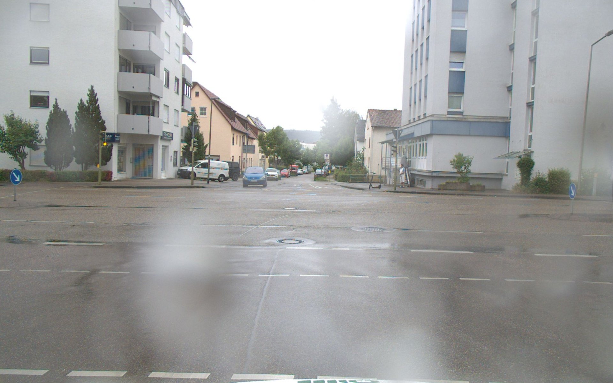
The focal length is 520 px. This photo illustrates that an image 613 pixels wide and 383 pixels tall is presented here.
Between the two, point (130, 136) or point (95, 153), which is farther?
point (130, 136)

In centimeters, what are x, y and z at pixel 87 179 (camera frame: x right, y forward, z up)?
(-1415, 3248, 53)

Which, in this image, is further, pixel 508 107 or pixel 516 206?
pixel 508 107

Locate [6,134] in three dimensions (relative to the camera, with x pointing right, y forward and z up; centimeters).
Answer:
(-1918, 3247, 322)

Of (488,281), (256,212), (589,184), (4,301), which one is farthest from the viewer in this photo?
(589,184)

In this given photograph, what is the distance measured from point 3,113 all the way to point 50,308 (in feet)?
109

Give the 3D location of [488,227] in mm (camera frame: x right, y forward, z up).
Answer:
(5650, 16449, -1195)

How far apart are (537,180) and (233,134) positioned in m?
44.1

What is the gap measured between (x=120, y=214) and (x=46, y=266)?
29.3ft

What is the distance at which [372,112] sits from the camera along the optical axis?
77716 millimetres

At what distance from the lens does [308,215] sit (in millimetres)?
18998

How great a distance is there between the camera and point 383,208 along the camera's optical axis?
21.8 m

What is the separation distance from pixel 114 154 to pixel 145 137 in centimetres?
462

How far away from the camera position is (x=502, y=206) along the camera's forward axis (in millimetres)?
23354

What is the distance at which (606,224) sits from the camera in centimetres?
1799

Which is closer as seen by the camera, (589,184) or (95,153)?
(589,184)

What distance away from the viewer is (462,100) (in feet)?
122

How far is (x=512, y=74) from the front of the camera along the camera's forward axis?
36867 mm

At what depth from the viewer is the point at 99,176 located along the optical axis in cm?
3311

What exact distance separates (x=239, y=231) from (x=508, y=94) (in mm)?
28403

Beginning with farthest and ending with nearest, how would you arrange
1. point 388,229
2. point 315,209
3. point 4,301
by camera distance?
point 315,209 > point 388,229 > point 4,301

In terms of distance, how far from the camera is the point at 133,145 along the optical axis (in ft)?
130

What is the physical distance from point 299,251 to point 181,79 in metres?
39.1
